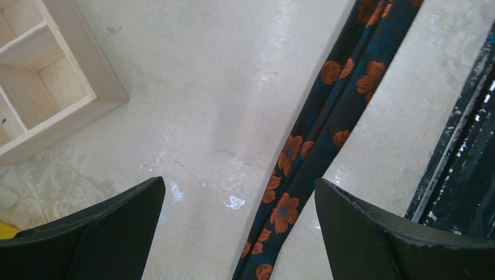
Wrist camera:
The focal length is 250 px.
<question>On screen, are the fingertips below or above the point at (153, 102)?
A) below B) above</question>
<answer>A)</answer>
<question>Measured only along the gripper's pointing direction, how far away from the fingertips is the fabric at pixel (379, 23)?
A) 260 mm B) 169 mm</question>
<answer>B)</answer>
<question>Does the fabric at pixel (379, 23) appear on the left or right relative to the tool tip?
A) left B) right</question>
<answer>B)</answer>
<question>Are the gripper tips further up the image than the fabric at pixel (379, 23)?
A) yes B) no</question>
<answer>B)</answer>
